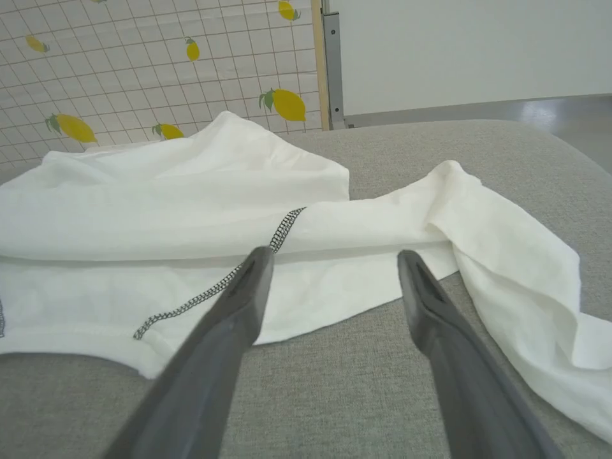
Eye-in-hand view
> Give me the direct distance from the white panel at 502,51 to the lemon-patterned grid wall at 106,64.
108.5 cm
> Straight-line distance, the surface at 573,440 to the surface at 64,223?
33.3 cm
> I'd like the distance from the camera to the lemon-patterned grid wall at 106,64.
76.7 cm
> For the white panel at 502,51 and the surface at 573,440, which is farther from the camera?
The white panel at 502,51
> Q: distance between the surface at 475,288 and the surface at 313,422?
11.8 cm
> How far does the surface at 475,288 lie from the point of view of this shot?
18.2 cm
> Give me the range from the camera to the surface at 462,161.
30.2 cm
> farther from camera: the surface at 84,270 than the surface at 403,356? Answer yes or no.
Yes
